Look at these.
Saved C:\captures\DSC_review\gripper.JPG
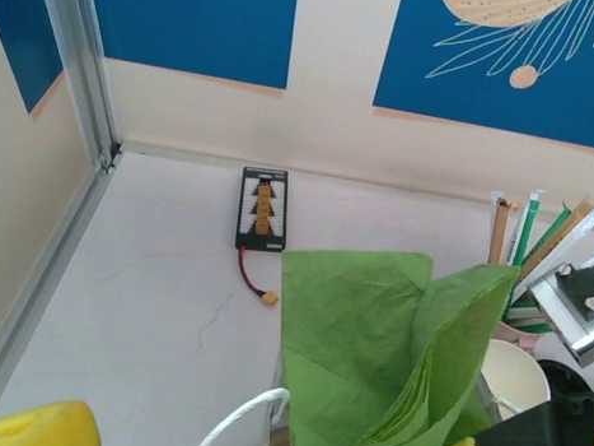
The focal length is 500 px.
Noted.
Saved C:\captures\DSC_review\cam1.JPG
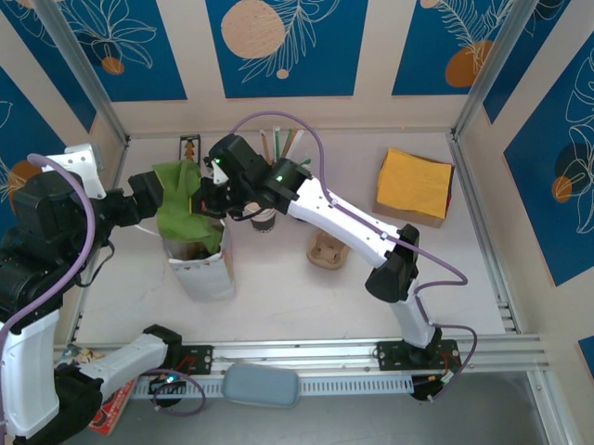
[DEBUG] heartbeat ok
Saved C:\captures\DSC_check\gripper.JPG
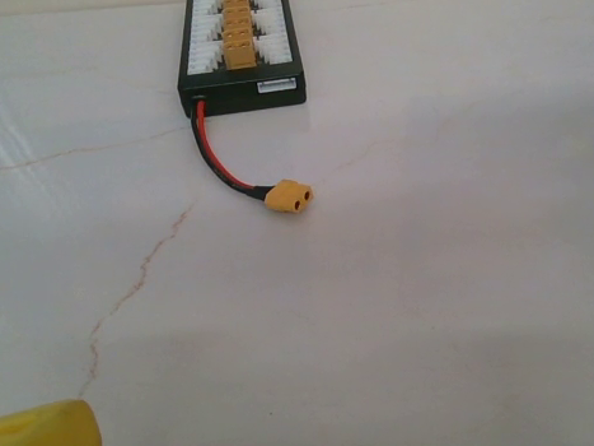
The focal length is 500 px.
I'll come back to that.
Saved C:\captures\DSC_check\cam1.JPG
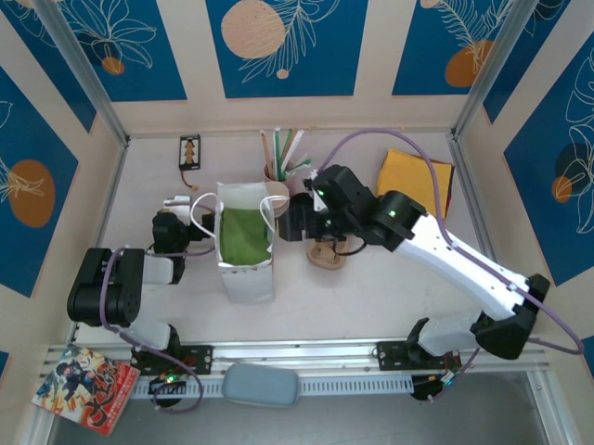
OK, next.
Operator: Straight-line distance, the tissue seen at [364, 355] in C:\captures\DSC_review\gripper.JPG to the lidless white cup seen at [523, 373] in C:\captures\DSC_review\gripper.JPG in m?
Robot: roughly 0.284 m
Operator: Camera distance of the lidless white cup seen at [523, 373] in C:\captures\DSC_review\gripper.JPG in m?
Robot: Around 0.453 m.
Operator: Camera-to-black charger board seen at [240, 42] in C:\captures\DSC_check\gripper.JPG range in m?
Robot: Depth: 0.282 m.
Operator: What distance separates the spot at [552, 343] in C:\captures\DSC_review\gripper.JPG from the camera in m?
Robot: That's 0.634 m.
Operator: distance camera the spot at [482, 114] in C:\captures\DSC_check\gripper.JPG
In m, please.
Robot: 0.256 m, roughly.
